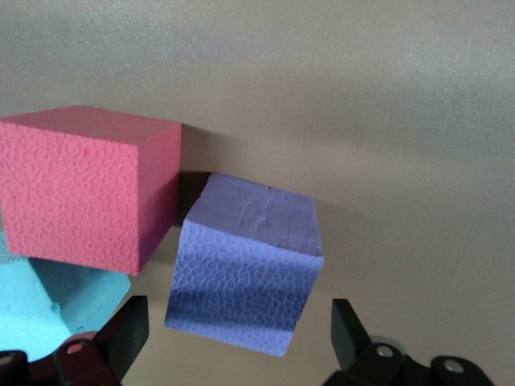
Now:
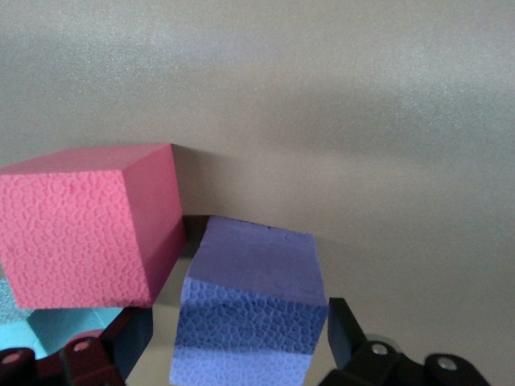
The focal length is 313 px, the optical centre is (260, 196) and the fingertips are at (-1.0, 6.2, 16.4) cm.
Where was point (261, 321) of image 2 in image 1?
[256, 268]
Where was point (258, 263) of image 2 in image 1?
[257, 216]
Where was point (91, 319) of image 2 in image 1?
[90, 270]
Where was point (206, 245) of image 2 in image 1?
[206, 196]
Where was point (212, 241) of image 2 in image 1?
[211, 193]
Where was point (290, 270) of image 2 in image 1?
[287, 225]
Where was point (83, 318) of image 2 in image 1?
[81, 269]
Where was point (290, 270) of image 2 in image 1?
[288, 225]
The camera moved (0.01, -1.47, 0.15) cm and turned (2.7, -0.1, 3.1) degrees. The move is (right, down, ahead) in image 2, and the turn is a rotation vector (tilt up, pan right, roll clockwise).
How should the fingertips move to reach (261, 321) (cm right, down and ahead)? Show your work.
Match in image 1: (256, 268)
Lens distortion: small
Without the rotation = (256, 268) rotated by (-2.7, 0.1, -3.1) degrees = (261, 284)
Parallax in y = 284 - 321 = -37 px
Pixels from centre = 284 - 196 = 88 px
Depth = (focal length * move down - pixels from centre * move ahead) / parallax = (313 * (-1.47) - 88 * 0.15) / (-37) = (-460.11 - 13.2) / (-37) = -473.31 / (-37) = 12.8 cm
Right of the camera = (x - centre x) * depth / focal length = (261 - 260) * 12.8 / 313 = 0.0 cm
Down from the camera = (y - centre y) * depth / focal length = (321 - 196) * 12.8 / 313 = 5.1 cm
From the fingertips = (right, down, depth) - fingertips = (0.0, 5.1, 12.8) - (-1.0, 6.2, 16.4) = (1.0, -1.1, -3.6) cm
Between the fingers? maybe
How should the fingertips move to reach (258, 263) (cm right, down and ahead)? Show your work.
Match in image 1: (257, 216)
Lens distortion: small
Without the rotation = (257, 216) rotated by (-2.7, 0.1, -3.1) degrees = (259, 231)
Parallax in y = 231 - 263 = -32 px
Pixels from centre = 231 - 196 = 35 px
Depth = (focal length * move down - pixels from centre * move ahead) / parallax = (313 * (-1.47) - 35 * 0.15) / (-32) = (-460.11 - 5.25) / (-32) = -465.36 / (-32) = 14.5 cm
Right of the camera = (x - centre x) * depth / focal length = (258 - 260) * 14.5 / 313 = -0.1 cm
Down from the camera = (y - centre y) * depth / focal length = (263 - 196) * 14.5 / 313 = 3.1 cm
From the fingertips = (right, down, depth) - fingertips = (-0.1, 3.1, 14.5) - (-1.0, 6.2, 16.4) = (0.9, -3.1, -1.9) cm
Between the fingers? no
